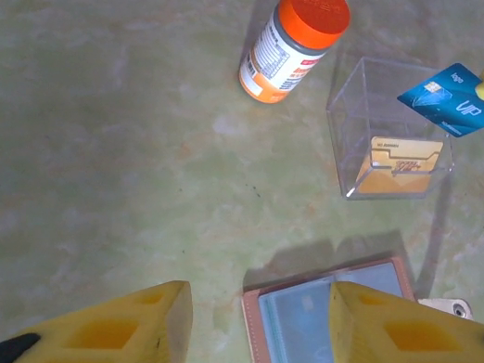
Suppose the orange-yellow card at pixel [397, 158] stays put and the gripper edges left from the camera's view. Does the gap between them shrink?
No.

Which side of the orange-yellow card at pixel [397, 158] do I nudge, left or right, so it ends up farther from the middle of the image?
Left.

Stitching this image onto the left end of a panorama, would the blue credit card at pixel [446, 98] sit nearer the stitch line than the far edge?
Yes.

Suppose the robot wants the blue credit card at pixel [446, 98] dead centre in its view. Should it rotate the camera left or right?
Right.

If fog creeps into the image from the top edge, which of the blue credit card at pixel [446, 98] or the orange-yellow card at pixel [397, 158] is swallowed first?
The blue credit card.

